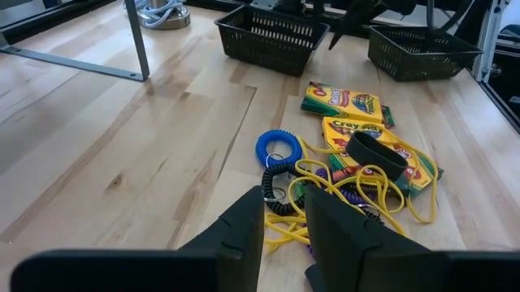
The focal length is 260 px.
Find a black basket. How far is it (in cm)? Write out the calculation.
Position in the image: (271, 40)
Opposite edges: (219, 28), (314, 51)
Size in the image = sqrt((314 - 219)**2 + (51 - 28)**2) = 98 px
True size ~ 14.5 cm
Depth = focal length * true size / size in the image = 260 * 14.5 / 98 = 38.5 cm
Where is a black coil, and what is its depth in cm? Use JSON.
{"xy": [282, 209], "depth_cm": 21.9}
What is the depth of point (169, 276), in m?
0.04
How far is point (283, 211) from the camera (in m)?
0.22
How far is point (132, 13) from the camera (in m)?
0.29
